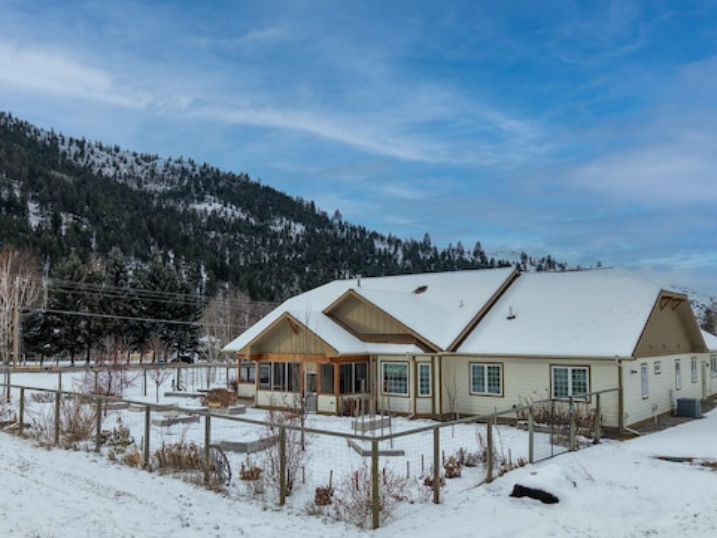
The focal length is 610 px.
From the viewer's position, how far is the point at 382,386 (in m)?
22.7

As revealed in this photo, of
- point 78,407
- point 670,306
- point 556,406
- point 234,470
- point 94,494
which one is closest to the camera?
point 94,494

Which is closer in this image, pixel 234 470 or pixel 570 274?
pixel 234 470

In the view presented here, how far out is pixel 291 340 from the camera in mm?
23531

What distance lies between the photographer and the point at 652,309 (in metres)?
20.0

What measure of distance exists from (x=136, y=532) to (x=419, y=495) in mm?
4493

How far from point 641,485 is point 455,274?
16416 mm

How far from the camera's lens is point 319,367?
22.8 metres

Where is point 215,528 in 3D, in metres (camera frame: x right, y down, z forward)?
(-1.96, 3.56, 8.20)

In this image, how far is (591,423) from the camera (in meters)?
17.3

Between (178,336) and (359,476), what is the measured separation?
1907 inches

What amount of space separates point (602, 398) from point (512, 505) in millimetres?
10388

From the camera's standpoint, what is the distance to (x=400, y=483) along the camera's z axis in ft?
32.3

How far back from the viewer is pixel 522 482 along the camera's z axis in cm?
991

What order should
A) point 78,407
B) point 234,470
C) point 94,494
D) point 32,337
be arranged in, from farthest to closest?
point 32,337, point 78,407, point 234,470, point 94,494

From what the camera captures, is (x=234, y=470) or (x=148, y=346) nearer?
(x=234, y=470)

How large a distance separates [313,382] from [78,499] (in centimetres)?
1407

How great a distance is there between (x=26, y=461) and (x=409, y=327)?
13.3 meters

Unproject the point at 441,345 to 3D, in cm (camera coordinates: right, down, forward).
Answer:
(292, 268, 2144)

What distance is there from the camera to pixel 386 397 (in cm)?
2246

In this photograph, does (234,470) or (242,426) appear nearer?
(234,470)

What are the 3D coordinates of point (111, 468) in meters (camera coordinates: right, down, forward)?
(-4.83, 3.90, 11.69)

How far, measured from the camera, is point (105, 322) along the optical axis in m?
52.1
